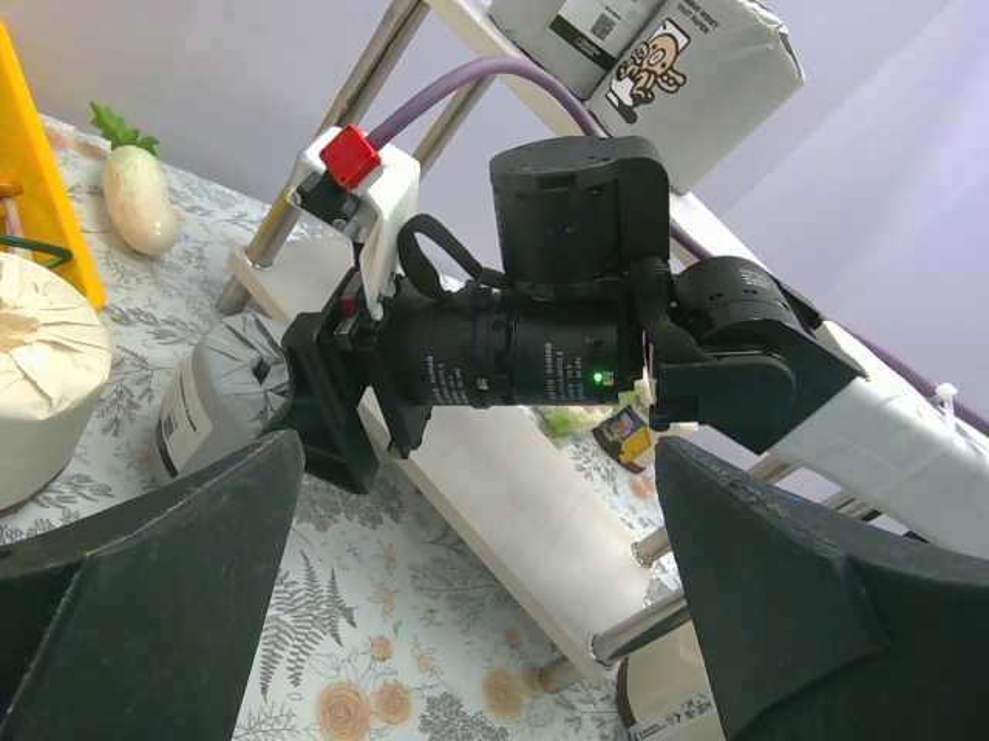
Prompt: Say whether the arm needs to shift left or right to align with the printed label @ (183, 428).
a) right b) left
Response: b)

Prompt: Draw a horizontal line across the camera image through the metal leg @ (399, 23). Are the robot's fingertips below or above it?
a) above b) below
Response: b)

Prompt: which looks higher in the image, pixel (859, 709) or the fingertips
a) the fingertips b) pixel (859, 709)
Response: a)

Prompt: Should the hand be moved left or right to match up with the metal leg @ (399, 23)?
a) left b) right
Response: a)

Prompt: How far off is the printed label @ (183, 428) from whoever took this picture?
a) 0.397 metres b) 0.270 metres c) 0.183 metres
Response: a)

